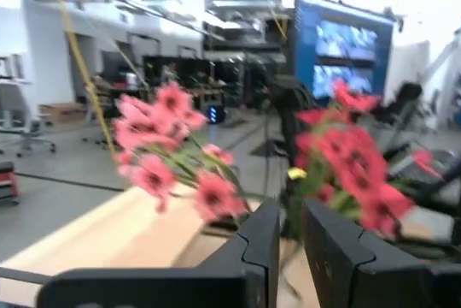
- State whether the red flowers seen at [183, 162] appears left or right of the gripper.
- left
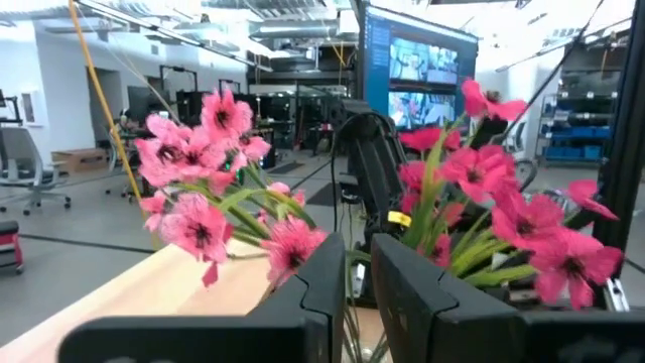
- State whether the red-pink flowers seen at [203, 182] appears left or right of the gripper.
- left
